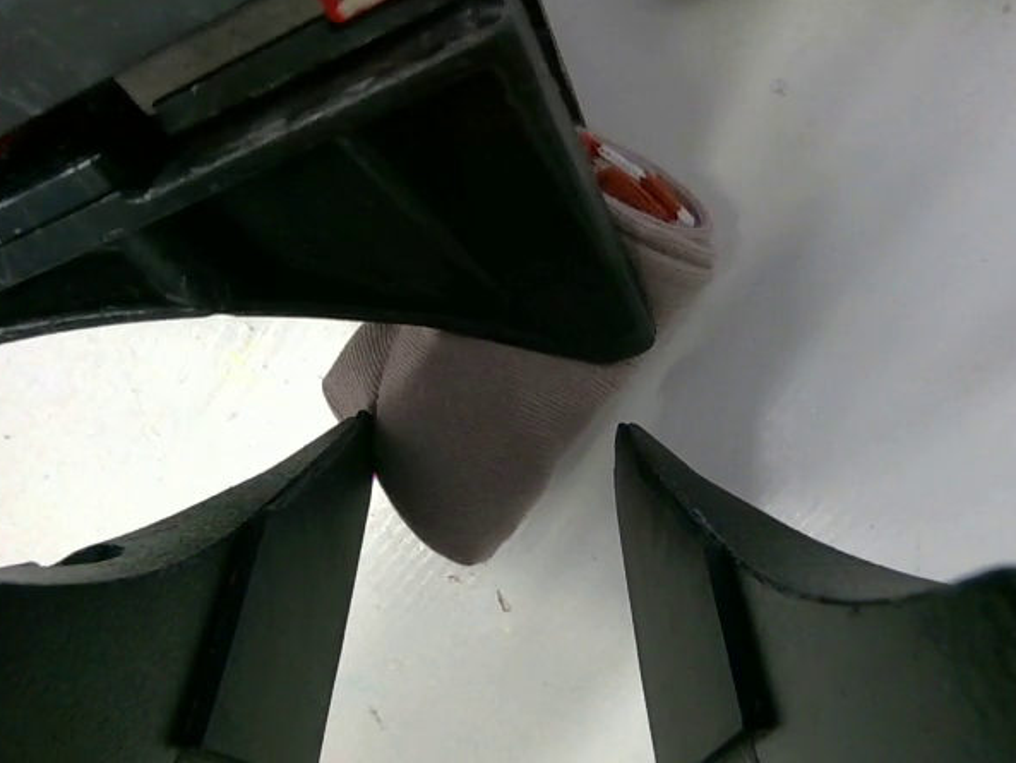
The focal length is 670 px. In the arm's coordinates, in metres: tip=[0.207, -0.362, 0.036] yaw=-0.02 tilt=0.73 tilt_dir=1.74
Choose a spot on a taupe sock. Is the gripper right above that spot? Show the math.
Taupe sock: pixel (478, 415)
Where the gripper would land: (493, 435)
Error right in the picture ≈ -0.001 m
Error up in the picture ≈ 0.007 m
Picture right, in the arm's axes = (cos(yaw), sin(yaw)) = (cos(-0.02), sin(-0.02)) = (1.000, -0.020)
Picture up, in the arm's axes = (-sin(yaw), cos(yaw)) = (0.020, 1.000)
Move = error right × picture right + error up × picture up = -0.001 × (1.000, -0.020) + 0.007 × (0.020, 1.000) = (-0.001, 0.007) m
New position = tip + move = (0.207, -0.362) + (-0.001, 0.007) = (0.206, -0.355) m
Length of the move = √((-0.001)² + 0.007²) = 0.007 m
Lined up (within 0.02 m)? 0.007 < 0.02, so yes
